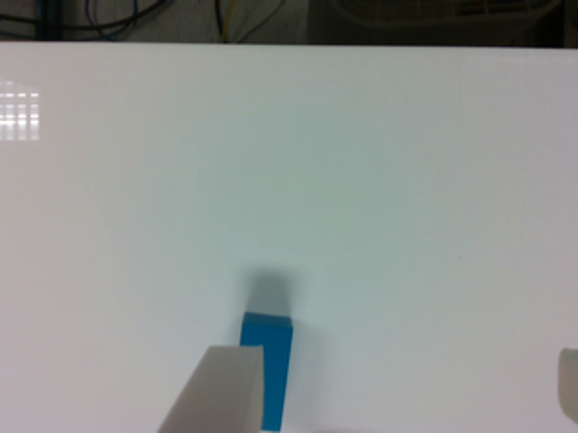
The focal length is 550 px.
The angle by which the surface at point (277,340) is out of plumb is 89 deg.
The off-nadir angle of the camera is 2 deg.
